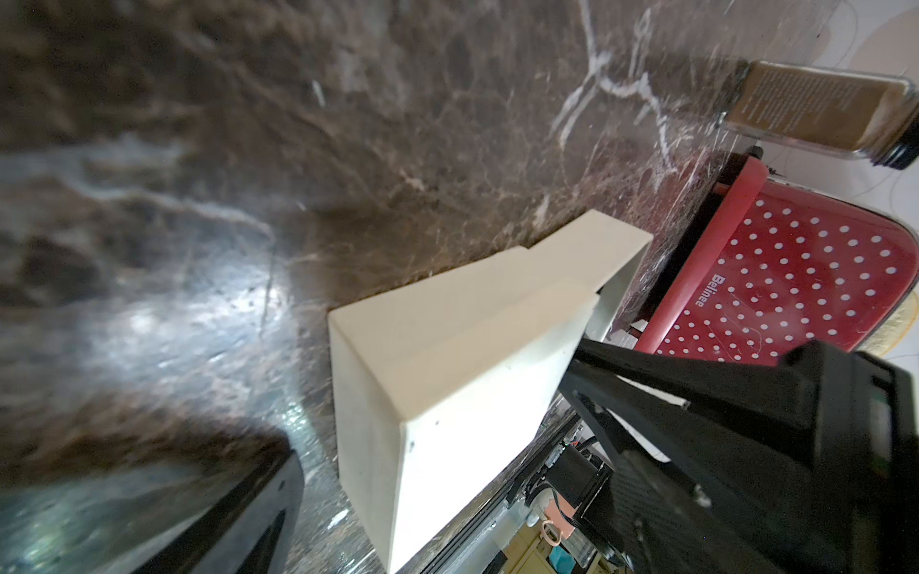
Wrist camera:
**In the approach direction, what's the distance between the fingertips and the dark-capped jar in inches? A rough figure will do. Leave out the unit.**
7

**The gripper should point straight at the dark-capped jar. How far must it move in each in-plane direction in inches? A rough figure will do. Leave out the unit. Count right and up as positive.**
[10, 4]

